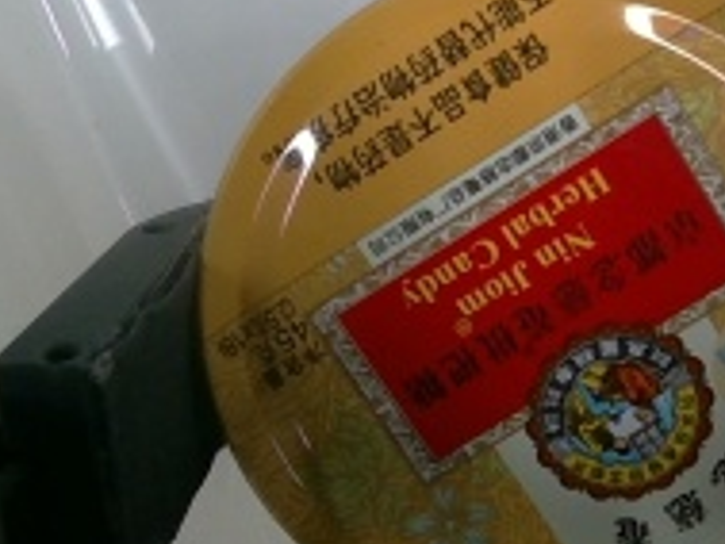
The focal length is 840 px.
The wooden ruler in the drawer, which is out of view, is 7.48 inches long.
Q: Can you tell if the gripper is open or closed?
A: I can't tell for sure, because only one dark part at the left edge is visible.
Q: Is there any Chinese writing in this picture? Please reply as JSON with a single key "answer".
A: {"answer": "yes"}
Q: how far is the point at 189,408 from the round yellow candy tin seen at 550,304 in real life
[centimeters]
A: Roughly 3.6 centimetres.
Q: Please verify whether the lens is less than 10 centimetres from the round yellow candy tin seen at 550,304. (yes/no)
A: yes
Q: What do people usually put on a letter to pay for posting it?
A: A postage stamp
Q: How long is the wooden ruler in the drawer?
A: The wooden ruler in the drawer is 7.48 inches long.
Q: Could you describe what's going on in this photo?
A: A shiny, golden-yellow rounded container of Nin Jiom Herbal Candy fills much of the view, with its label appearing upside down and tilted. A dark, blocky part sits beside it on the left, and the background is a plain pale grey surface with some bright reflections.
